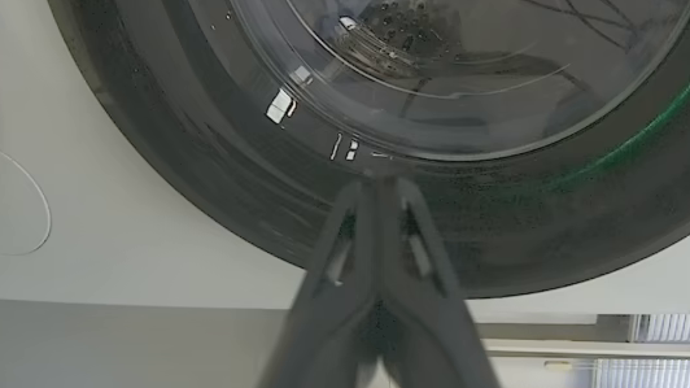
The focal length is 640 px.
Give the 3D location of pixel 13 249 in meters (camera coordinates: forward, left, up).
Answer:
(0.533, 0.265, -0.042)

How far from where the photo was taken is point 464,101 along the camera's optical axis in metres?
0.390

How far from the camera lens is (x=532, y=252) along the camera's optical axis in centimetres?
40.1

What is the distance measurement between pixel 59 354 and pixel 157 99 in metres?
0.477

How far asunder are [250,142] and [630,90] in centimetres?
23.2

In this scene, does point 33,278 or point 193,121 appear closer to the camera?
point 193,121

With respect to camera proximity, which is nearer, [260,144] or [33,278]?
[260,144]

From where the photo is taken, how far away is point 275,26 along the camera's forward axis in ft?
1.272

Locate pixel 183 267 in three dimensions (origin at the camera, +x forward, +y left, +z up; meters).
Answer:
(0.512, 0.124, -0.055)

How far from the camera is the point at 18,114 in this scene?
457 mm

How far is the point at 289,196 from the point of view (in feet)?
1.350

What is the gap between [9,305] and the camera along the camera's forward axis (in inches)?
25.95

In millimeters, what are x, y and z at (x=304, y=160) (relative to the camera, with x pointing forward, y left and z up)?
(404, 26, 22)

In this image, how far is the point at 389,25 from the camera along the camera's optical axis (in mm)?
380

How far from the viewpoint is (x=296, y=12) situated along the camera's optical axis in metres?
0.384

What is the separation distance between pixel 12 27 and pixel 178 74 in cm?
13.7

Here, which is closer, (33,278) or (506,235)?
(506,235)

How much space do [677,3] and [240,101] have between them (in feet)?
0.856

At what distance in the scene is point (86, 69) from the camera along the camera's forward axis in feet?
1.230

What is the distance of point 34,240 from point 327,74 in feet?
0.940

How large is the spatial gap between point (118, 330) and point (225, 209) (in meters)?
0.509
